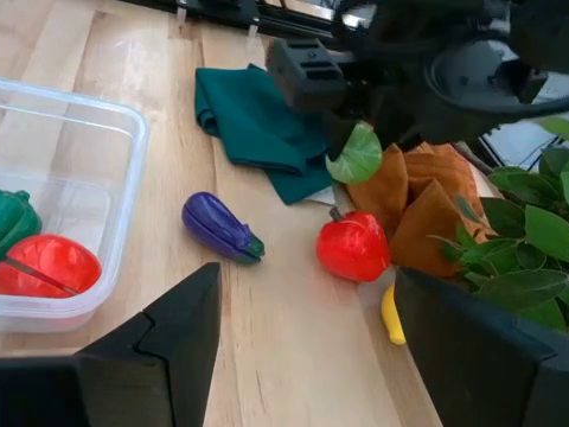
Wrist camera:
How far is the surface at (212, 34) from me, looking through this camera in cm?
55.3 centimeters

farther from camera: the surface at (292, 34) or the purple eggplant @ (221, 225)?
the surface at (292, 34)

How far away from the viewer does the dark green cloth @ (259, 115) sit in cm?
42.0 centimeters

Could you tell me how far apart the surface at (229, 281) and the dark green cloth @ (259, 115) really are in cm?
20.1 centimeters

Could you tell me how far apart the surface at (96, 33) and the purple eggplant @ (221, 225) really are in cm?
33.0 centimeters

Compare the depth of the red pepper @ (355, 247) and the surface at (511, 345). Which is farther?
the red pepper @ (355, 247)

Depth estimate for the surface at (162, 30), please. Use cm.
51.5 centimeters

Estimate how far from the lens the surface at (229, 206) is. Use cm.
34.8 centimeters

